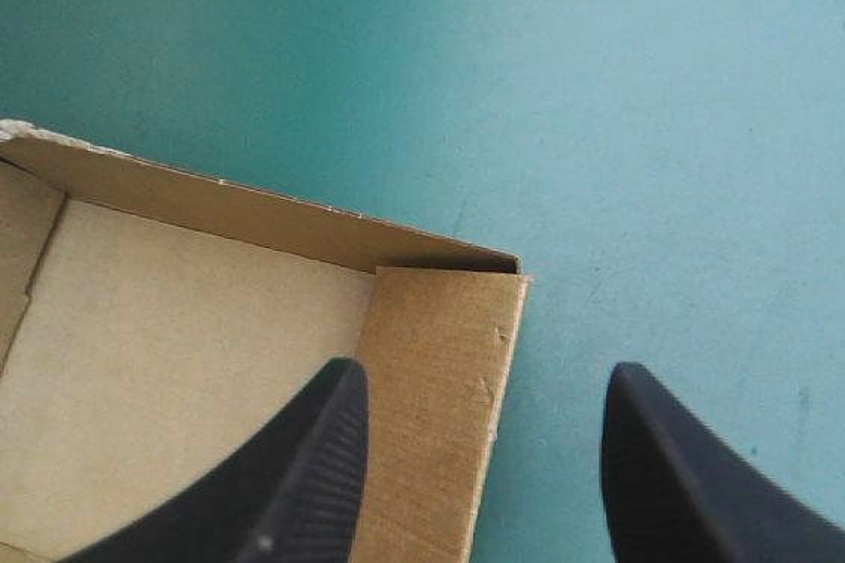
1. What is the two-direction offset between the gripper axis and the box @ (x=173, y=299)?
left by 15.9 cm, then down by 10.2 cm
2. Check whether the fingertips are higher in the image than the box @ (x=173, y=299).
no
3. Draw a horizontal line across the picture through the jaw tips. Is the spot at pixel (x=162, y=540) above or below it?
below
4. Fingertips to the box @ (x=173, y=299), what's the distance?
approximately 30.8 cm
